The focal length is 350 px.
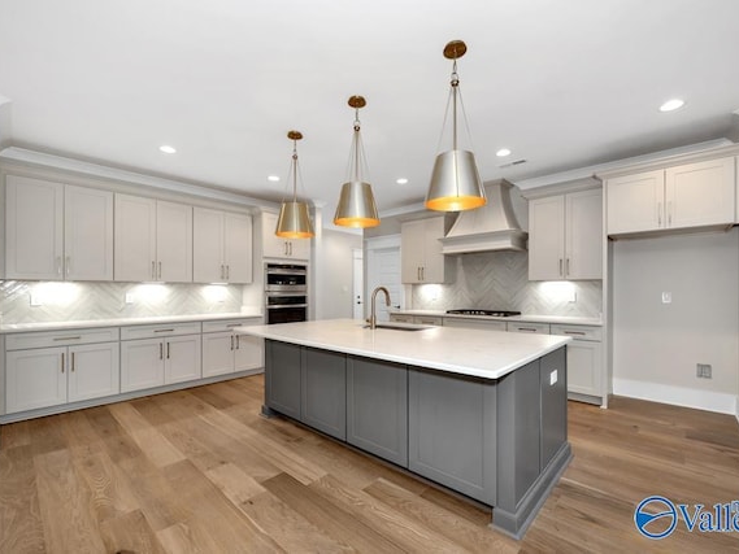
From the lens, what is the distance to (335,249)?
7547 millimetres

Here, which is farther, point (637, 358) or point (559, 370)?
point (637, 358)

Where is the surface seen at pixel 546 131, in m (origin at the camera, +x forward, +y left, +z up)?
(3.17, -1.62, 1.33)

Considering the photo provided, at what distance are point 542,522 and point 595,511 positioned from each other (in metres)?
0.35

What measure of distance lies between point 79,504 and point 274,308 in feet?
10.8

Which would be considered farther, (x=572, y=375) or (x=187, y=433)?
(x=572, y=375)

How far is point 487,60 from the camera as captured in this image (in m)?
2.18

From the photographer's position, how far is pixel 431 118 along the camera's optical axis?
2958 mm

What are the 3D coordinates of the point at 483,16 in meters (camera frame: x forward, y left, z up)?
(1.82, -0.60, 1.36)

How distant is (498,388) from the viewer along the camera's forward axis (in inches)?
71.3

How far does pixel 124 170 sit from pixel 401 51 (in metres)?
3.72

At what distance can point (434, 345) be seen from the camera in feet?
7.25

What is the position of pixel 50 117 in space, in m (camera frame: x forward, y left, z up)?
(2.98, 2.60, 1.31)

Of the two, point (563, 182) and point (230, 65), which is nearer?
point (230, 65)

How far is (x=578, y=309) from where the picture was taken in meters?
4.20

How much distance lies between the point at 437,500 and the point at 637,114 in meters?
3.29

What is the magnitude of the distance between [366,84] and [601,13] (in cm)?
140

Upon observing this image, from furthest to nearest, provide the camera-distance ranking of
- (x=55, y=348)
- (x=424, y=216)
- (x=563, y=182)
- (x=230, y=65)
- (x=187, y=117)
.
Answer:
(x=424, y=216) > (x=563, y=182) > (x=55, y=348) > (x=187, y=117) > (x=230, y=65)

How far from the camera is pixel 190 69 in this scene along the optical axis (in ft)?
7.61

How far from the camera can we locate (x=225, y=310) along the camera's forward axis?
5340mm

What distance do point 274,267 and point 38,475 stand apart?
3327 millimetres

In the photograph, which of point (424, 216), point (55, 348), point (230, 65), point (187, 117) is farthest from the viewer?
point (424, 216)

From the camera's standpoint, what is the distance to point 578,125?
3032 mm
